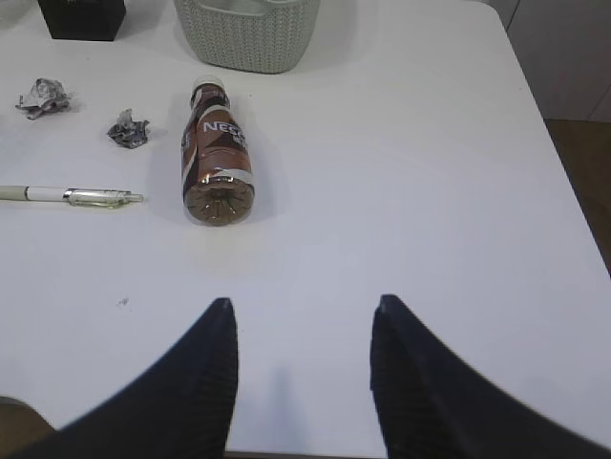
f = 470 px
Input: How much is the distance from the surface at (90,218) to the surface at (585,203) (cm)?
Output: 145.6 cm
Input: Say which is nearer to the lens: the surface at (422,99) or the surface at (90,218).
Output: the surface at (90,218)
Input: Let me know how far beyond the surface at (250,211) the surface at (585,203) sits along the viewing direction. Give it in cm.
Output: 101.7 cm
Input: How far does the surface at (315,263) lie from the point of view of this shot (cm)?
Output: 38.5 cm
